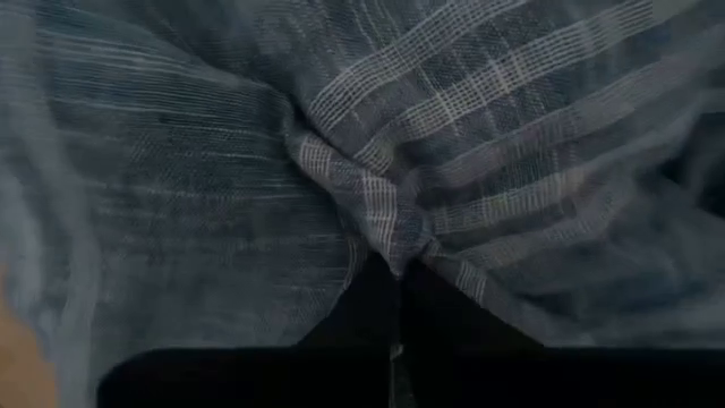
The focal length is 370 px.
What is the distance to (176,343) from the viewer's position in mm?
123

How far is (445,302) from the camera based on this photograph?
0.074 m

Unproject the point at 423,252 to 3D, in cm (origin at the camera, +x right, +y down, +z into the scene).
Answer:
(1.5, 1.2, 9.7)

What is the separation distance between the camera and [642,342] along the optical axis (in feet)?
0.387

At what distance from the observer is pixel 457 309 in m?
0.070

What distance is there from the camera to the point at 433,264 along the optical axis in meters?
0.098

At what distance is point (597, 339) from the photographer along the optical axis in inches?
4.68

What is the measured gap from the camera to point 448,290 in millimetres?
79

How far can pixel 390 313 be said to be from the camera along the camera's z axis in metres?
0.070

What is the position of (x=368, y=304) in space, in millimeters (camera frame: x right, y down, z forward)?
(1, 19, 73)

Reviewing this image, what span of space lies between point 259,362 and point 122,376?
14mm

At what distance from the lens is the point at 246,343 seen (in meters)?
0.116

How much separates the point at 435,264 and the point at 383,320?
0.119 ft

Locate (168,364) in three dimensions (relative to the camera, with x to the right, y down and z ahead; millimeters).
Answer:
(-19, 15, 35)
